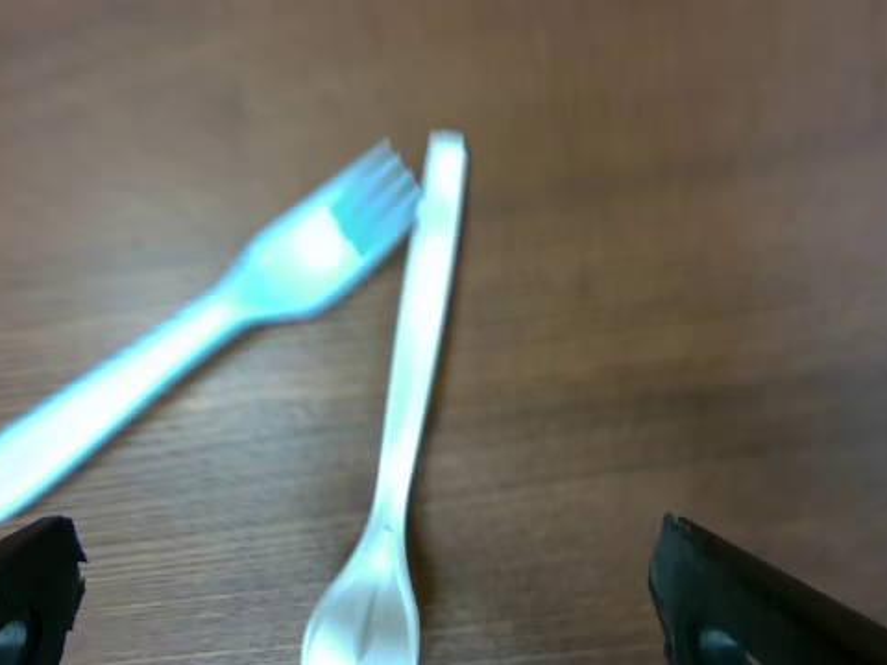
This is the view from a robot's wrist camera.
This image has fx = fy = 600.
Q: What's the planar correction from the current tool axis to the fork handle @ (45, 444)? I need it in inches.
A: You'd move 3.7 inches left and 1.3 inches down.
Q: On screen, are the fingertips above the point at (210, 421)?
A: No.
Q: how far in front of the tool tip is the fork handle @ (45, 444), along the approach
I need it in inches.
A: Roughly 2.8 inches.
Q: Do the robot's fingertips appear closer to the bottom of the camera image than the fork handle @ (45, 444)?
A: Yes.
